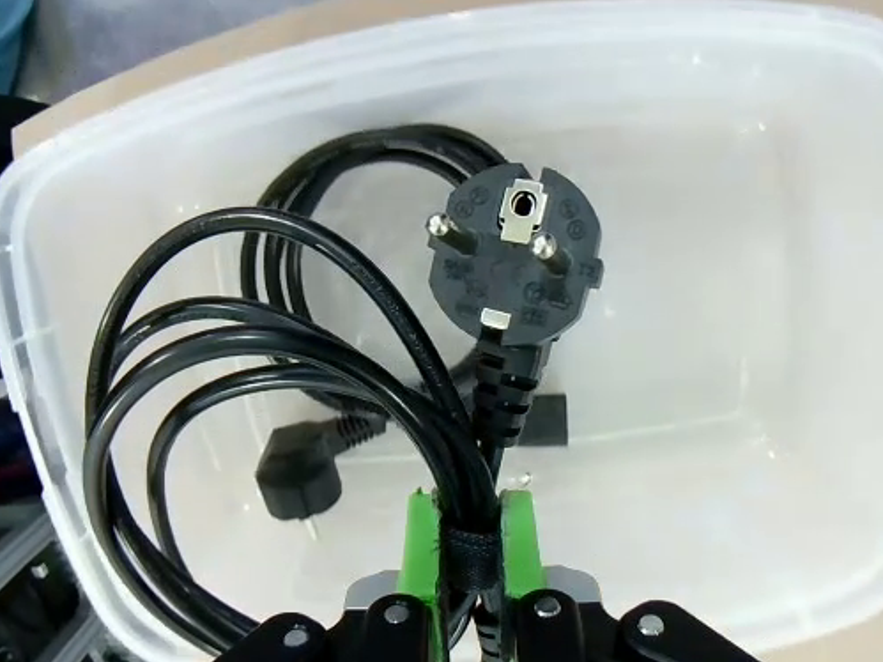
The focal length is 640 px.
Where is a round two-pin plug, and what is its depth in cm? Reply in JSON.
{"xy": [514, 261], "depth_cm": 12.1}
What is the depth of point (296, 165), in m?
0.237
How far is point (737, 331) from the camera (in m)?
0.281
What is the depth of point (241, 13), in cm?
104.9
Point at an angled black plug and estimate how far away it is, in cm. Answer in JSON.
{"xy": [301, 473], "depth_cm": 27.0}
